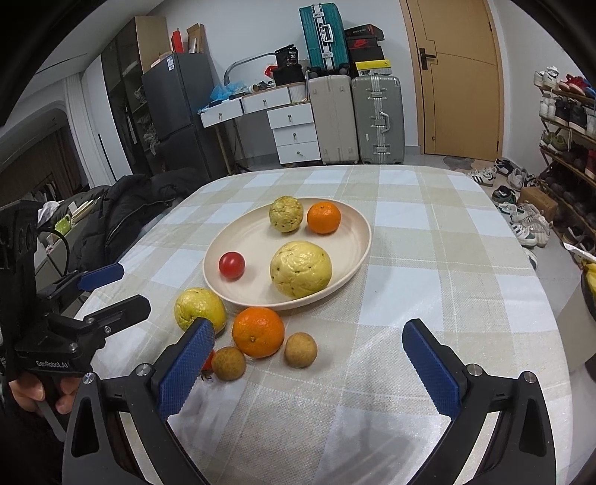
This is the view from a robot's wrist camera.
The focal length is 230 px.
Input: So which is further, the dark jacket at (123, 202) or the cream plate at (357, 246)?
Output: dark jacket
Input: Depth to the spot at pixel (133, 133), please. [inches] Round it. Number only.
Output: 79
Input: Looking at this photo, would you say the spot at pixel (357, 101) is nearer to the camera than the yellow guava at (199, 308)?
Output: Nope
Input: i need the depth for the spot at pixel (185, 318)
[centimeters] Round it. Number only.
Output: 18
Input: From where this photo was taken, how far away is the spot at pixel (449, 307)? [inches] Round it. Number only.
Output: 7
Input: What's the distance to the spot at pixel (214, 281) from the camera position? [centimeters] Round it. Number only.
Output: 25
